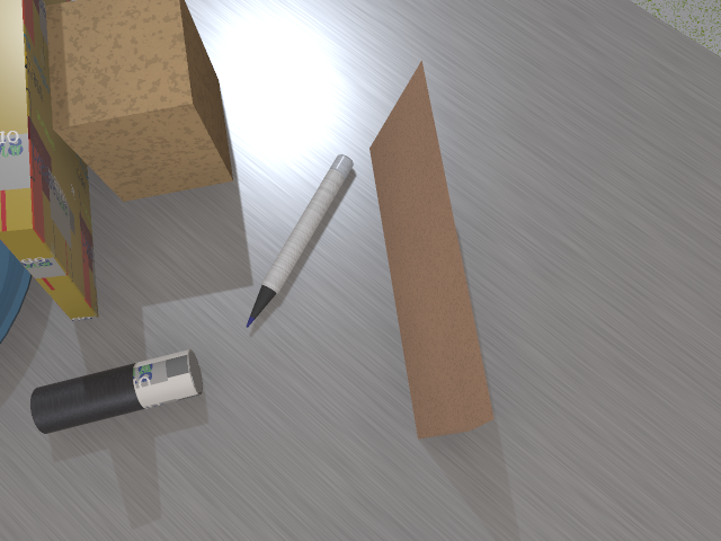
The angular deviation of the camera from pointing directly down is 17°.
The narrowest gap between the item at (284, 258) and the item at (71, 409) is 2.6cm.
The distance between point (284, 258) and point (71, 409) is 11.3cm.
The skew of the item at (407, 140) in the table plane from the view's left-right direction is 82°.
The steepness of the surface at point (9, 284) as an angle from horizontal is 31°.
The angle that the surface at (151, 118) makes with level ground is 90°.
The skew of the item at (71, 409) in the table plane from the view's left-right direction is 14°.
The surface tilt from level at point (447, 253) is 72°.
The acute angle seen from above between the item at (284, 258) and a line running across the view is 62°.
